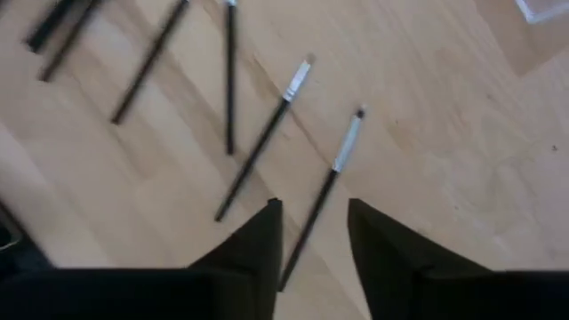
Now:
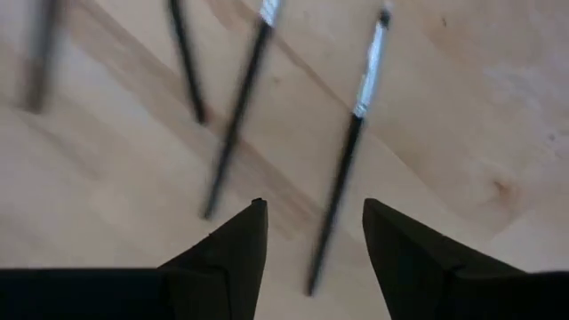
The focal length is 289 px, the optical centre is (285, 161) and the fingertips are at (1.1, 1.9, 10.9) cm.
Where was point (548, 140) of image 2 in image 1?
[454, 209]
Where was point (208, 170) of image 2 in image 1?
[227, 188]
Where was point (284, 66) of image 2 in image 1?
[292, 129]
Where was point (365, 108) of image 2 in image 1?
[340, 166]
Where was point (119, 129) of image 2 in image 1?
[172, 148]
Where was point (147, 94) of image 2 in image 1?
[198, 129]
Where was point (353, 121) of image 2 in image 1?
[331, 172]
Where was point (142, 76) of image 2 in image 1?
[198, 117]
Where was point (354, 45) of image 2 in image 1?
[338, 125]
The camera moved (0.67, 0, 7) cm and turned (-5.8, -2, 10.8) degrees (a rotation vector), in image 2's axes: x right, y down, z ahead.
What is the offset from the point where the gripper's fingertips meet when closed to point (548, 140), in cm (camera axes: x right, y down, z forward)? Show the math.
Same point in image 1: (454, 209)
Lens distortion: small
Without the rotation = (454, 209) rotated by (5.8, 2, -10.8) degrees = (470, 146)
Parallax in x = 470 - 548 = -78 px
Pixels from centre = 470 - 285 = 185 px
Depth = (focal length × move right - pixels from centre × move ahead) / parallax = (289 × 0.67 - 185 × 7) / (-78) = (193.63 - 1295) / (-78) = -1101.37 / (-78) = 14.1 cm
Right of the camera ≈ 13.0 cm
Down from the camera ≈ -1.0 cm
Offset = (right, down, depth) - fingertips = (13.0, -1.0, 14.1) - (1.1, 1.9, 10.9) = (11.9, -2.9, 3.2) cm
Would closing now pinch that exact spot? no
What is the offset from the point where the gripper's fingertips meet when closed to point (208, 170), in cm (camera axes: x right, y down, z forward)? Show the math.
Same point in image 1: (227, 188)
Lens distortion: small
Without the rotation = (227, 188) rotated by (5.8, 2, -10.8) degrees = (241, 168)
Parallax in x = 241 - 208 = 33 px
Pixels from centre = 241 - 285 = -44 px
Depth = (focal length × move right - pixels from centre × move ahead) / parallax = (289 × 0.67 - (-44) × 7) / 33 = (193.63 - (-308)) / 33 = 501.63 / 33 = 15.2 cm
Right of the camera = (x - centre x) × depth / focal length = (208 - 285) × 15.2 / 289 = -4.0 cm
Down from the camera = (y - centre y) × depth / focal length = (170 - 161) × 15.2 / 289 = 0.5 cm
Offset = (right, down, depth) - fingertips = (-4.0, 0.5, 15.2) - (1.1, 1.9, 10.9) = (-5.1, -1.4, 4.3) cm
Would closing now pinch that exact spot? no
